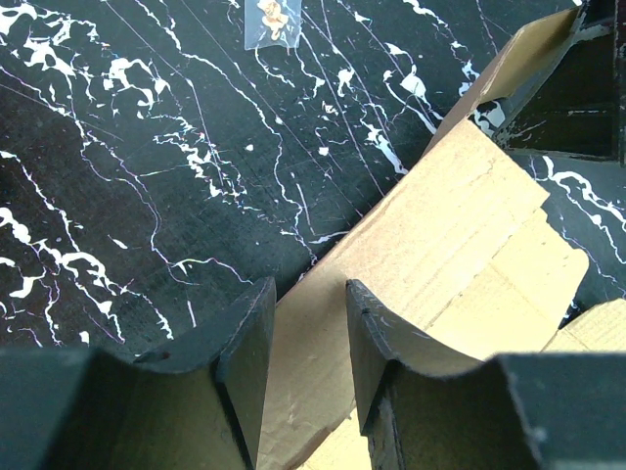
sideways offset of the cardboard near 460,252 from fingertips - 0.06 metres right
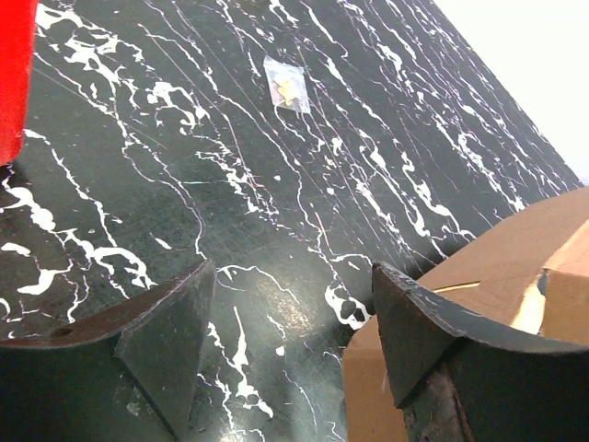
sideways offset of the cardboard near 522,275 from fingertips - 0.11 metres right
